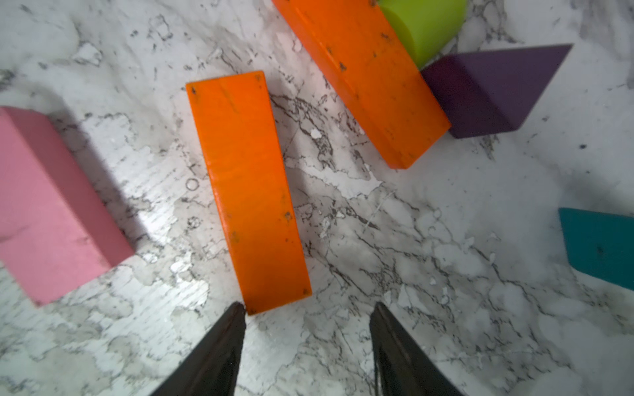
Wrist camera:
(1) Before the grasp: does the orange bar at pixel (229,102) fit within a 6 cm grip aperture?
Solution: Yes.
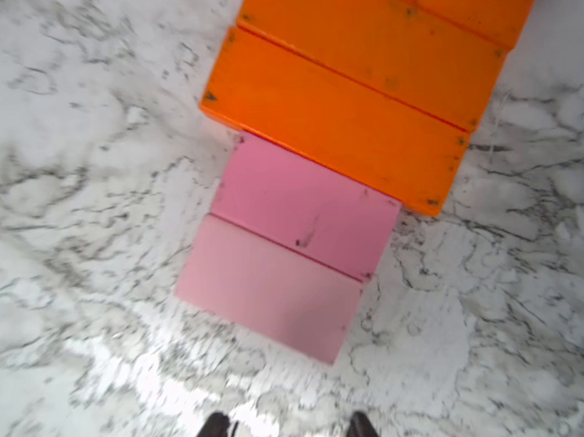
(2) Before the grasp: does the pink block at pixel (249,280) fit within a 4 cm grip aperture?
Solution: Yes.
